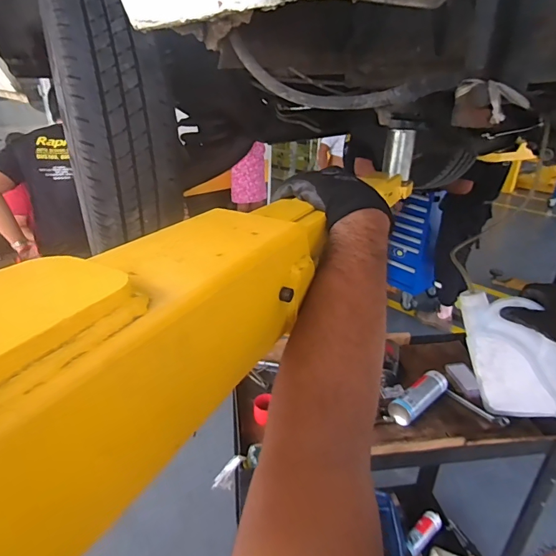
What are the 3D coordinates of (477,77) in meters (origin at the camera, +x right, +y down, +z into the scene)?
(0.282, -0.283, 0.567)

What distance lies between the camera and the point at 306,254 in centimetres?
36.5

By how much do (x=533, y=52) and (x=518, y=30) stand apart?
0.037m

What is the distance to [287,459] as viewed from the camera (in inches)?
10.68

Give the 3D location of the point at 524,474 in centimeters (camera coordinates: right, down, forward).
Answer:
(104.8, 83.3, 170.5)

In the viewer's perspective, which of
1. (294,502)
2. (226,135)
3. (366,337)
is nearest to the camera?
(294,502)

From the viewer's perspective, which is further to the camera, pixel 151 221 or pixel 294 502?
pixel 151 221

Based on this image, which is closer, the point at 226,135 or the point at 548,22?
the point at 548,22

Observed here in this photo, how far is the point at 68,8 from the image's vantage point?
0.613 meters

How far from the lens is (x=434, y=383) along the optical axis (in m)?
1.128

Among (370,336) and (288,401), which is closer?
(288,401)

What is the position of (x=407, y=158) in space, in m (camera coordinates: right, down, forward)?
(0.276, -0.254, 0.853)

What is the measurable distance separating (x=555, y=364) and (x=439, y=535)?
1351 mm

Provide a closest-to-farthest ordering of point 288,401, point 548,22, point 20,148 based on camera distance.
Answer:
point 288,401 < point 548,22 < point 20,148

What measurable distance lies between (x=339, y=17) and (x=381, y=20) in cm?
7.4

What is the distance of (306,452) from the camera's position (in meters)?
0.272

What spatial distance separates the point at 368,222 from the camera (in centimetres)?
39.1

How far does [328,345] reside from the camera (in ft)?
1.027

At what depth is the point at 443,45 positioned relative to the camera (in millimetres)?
648

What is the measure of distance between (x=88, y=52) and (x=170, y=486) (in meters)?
1.732

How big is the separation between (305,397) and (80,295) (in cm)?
17.5

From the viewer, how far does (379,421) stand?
106.8 centimetres

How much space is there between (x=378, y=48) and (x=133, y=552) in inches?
74.16
